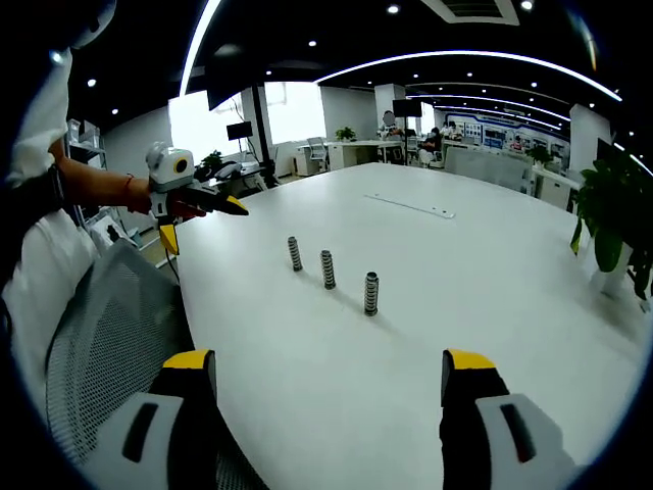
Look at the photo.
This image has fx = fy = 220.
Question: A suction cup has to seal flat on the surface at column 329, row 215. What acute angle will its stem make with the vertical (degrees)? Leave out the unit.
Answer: 0

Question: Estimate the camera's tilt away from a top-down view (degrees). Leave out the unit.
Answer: 61

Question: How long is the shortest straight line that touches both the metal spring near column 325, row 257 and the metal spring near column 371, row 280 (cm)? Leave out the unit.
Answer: 6

